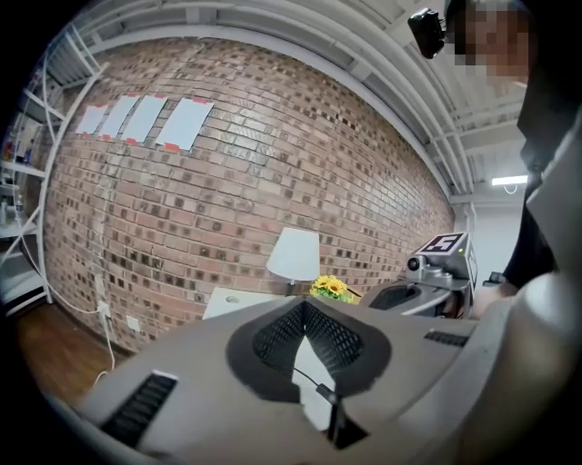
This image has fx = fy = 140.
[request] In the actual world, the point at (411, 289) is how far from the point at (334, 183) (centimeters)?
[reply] 73.3 centimeters.
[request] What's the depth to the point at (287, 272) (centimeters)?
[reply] 43.9 centimeters.
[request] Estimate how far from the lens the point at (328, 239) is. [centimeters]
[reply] 78.5 centimeters.
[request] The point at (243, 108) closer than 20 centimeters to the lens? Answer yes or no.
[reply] No.
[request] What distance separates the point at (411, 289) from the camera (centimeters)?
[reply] 13.6 centimeters.
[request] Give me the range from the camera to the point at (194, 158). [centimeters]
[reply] 50.1 centimeters.
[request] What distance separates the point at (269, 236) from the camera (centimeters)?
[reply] 65.8 centimeters.
